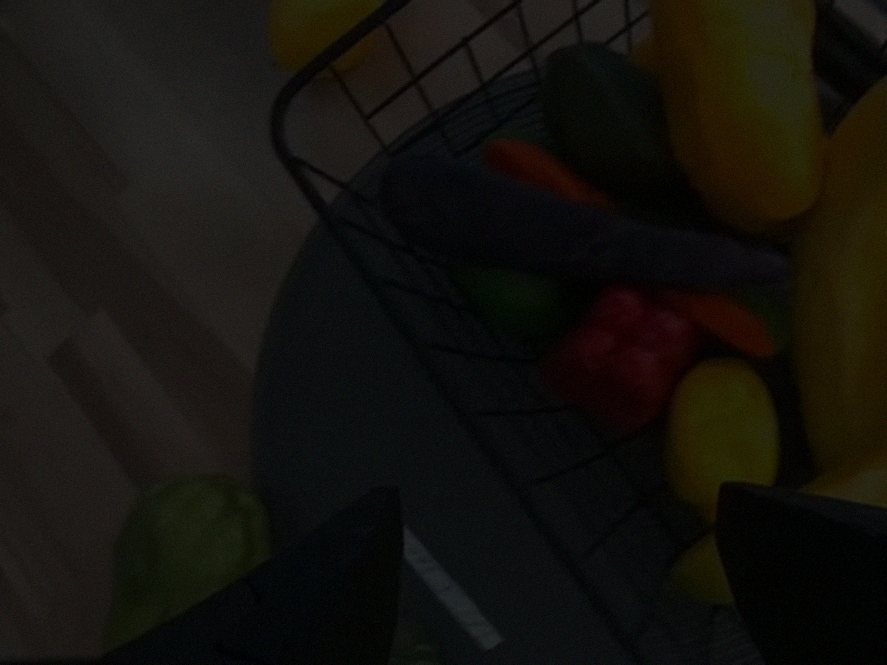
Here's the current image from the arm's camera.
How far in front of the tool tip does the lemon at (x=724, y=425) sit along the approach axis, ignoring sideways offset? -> The lemon at (x=724, y=425): 173 millimetres.
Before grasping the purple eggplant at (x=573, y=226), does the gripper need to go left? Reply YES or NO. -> NO
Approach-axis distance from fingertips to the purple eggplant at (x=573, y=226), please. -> That'd be 178 millimetres.
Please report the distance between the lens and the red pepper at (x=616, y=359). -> Roughly 278 millimetres from the viewpoint.
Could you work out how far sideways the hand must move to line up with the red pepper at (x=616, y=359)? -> That's 35 millimetres right.
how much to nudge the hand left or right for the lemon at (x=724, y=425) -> Estimate: 83 millimetres right.
